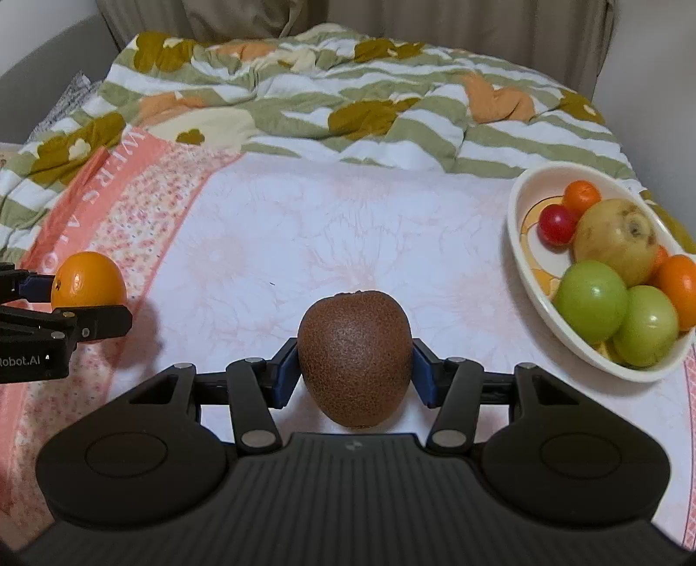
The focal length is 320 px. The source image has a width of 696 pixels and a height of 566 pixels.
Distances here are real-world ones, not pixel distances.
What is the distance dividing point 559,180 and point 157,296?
34.1 cm

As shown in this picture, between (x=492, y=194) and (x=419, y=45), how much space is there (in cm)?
95.2

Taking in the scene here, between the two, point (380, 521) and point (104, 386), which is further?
point (104, 386)

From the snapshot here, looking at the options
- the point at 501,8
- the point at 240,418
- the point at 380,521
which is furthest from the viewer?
the point at 501,8

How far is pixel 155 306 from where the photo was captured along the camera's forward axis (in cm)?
20.5

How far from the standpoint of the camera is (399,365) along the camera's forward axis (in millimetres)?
118

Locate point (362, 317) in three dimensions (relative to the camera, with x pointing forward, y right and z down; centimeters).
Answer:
(12.3, 0.4, 1.9)

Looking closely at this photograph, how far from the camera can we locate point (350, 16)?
3.229 feet

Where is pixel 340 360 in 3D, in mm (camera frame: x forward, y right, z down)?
(114, -4, 33)

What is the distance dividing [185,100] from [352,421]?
34.05 inches

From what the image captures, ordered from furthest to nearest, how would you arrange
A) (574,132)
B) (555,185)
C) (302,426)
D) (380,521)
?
1. (574,132)
2. (555,185)
3. (302,426)
4. (380,521)

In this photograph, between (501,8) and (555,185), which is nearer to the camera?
(555,185)

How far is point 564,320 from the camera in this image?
0.528ft

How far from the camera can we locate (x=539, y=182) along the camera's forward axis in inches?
9.16

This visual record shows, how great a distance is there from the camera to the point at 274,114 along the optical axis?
630 millimetres

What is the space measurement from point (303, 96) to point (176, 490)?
77.2 centimetres

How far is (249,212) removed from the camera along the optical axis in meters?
0.251

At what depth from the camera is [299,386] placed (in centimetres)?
17.6

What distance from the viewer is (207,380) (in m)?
0.090

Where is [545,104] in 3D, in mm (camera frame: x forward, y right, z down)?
(689, 525, -445)

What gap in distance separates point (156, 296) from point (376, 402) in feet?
0.600

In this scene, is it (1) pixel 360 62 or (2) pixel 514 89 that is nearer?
(2) pixel 514 89

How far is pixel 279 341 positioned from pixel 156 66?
1.003 metres
